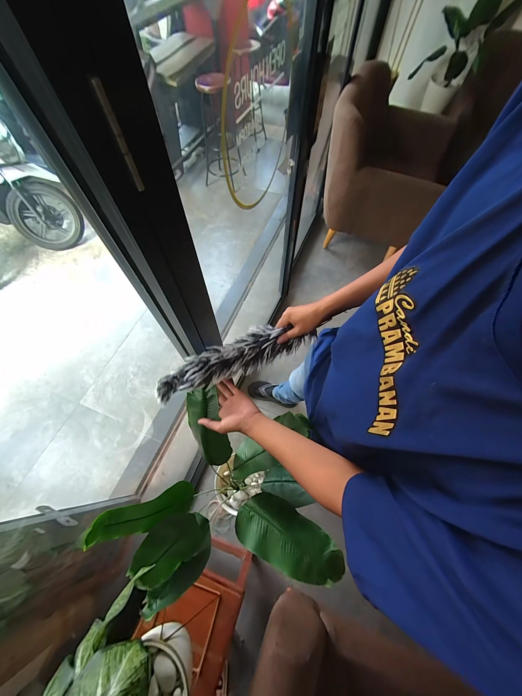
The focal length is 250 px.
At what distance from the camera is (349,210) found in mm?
1350

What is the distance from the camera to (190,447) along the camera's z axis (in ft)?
4.372

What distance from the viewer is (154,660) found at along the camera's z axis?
49.6 centimetres

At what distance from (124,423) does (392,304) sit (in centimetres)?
154.2

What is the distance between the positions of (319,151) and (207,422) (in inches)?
75.24

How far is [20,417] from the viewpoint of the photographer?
1476mm

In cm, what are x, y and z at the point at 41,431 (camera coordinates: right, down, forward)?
(-125.9, 47.8, 143.6)

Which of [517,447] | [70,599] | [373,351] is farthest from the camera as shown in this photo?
[70,599]

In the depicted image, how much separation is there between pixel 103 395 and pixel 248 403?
4.383ft

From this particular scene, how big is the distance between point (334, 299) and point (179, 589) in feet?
2.652

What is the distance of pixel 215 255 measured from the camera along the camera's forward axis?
6.480 feet

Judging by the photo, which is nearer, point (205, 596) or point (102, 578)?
point (205, 596)

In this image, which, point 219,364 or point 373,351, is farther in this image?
point 219,364

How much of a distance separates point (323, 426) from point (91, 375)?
160.3 cm

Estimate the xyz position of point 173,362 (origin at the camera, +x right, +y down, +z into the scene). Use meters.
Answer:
(-0.540, 0.092, 1.544)

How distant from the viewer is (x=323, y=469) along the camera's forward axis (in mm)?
416

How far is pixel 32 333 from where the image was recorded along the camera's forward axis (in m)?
2.031

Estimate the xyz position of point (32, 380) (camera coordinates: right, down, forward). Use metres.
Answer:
(-1.409, 0.200, 1.545)

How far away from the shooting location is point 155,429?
1368 millimetres

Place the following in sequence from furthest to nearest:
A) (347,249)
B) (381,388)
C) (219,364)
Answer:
(347,249) → (219,364) → (381,388)

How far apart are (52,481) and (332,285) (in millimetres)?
2034

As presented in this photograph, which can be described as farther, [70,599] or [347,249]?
[347,249]

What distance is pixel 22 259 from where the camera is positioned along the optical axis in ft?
6.849
